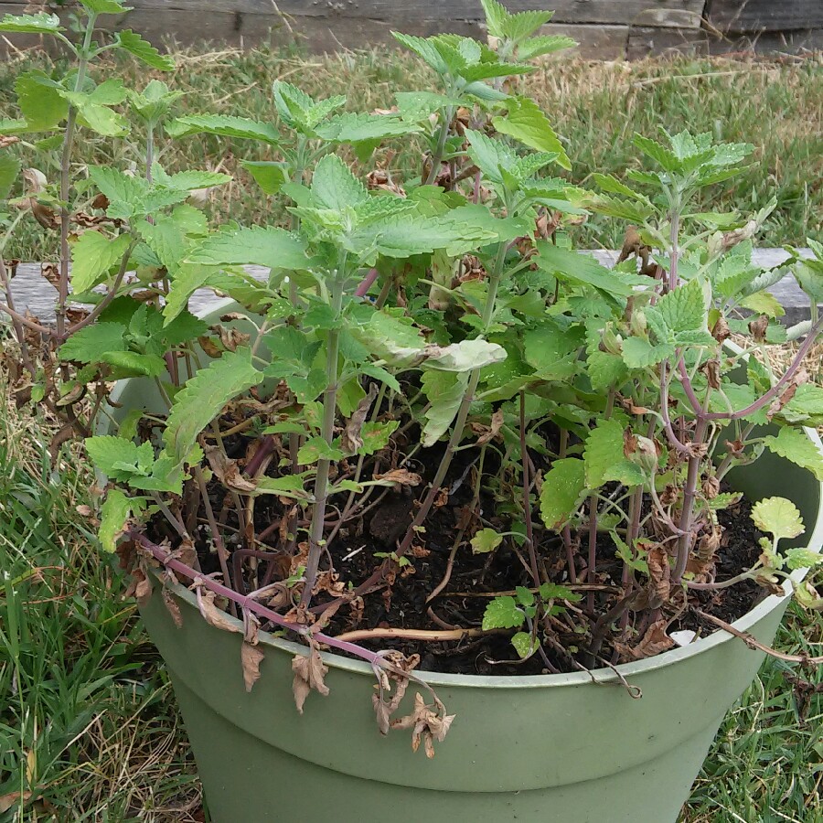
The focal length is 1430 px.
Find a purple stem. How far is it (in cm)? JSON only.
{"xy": [253, 603], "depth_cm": 65.3}
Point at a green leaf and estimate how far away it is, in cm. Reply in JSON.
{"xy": [251, 248], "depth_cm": 57.9}
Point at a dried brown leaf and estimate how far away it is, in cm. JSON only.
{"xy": [358, 422], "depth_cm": 64.0}
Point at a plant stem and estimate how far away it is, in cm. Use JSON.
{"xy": [327, 438], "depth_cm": 63.3}
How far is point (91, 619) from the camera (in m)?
0.964
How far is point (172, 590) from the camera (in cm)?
67.1
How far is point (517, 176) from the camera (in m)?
0.644
